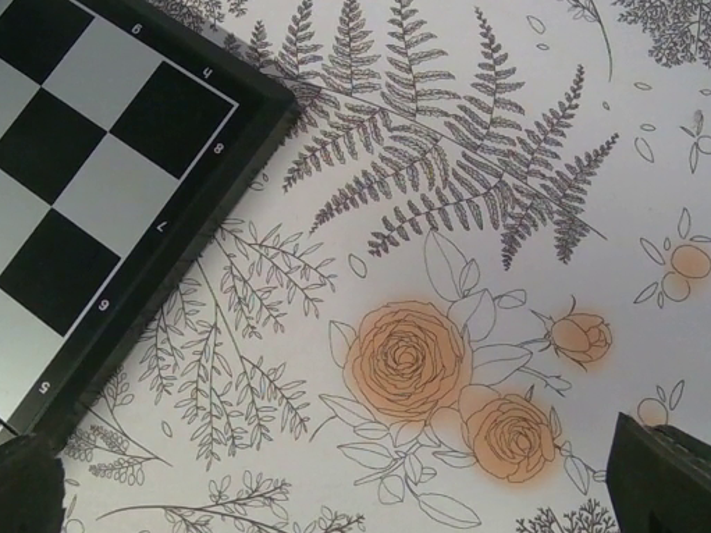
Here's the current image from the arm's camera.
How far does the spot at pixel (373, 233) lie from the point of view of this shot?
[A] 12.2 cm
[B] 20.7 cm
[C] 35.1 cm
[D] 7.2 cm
B
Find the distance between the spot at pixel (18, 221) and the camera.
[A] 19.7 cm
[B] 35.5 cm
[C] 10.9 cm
A
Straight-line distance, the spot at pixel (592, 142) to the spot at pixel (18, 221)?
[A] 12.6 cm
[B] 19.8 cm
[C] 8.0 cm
B
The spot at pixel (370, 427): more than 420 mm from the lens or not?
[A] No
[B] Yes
A
